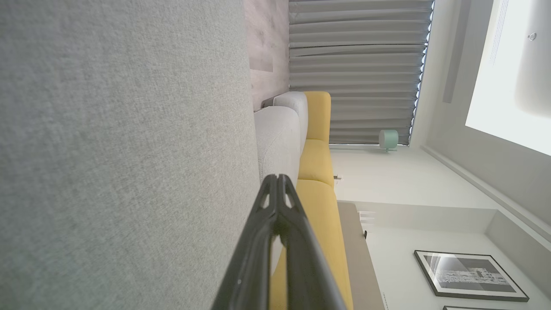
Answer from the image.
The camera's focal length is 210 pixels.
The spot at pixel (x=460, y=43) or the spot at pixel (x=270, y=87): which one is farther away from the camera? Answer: The spot at pixel (x=460, y=43).
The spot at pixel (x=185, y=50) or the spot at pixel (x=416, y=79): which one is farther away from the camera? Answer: The spot at pixel (x=416, y=79).
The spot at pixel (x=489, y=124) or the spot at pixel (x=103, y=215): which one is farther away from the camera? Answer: The spot at pixel (x=489, y=124).
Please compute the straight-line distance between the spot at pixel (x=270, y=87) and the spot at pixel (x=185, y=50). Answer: About 209 centimetres.
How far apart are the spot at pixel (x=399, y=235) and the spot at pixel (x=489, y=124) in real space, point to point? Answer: About 171 centimetres.
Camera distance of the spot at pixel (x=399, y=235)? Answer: About 192 centimetres.
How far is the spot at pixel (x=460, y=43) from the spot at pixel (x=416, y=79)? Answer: About 66 centimetres.
